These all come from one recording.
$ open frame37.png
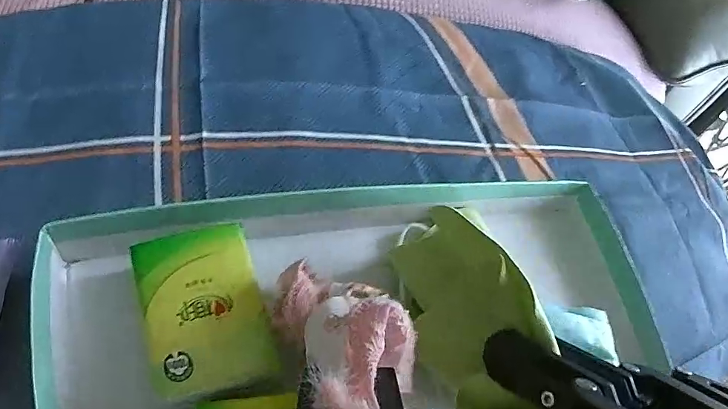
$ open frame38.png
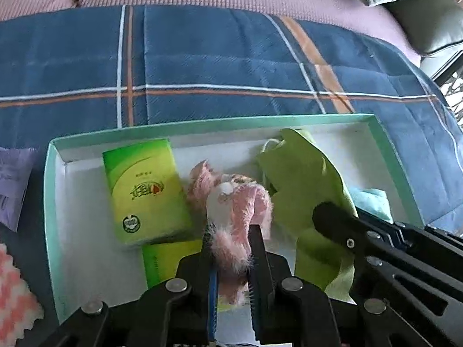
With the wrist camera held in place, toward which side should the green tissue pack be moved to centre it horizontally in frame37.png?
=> Right.
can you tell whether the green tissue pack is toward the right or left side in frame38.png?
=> Left.
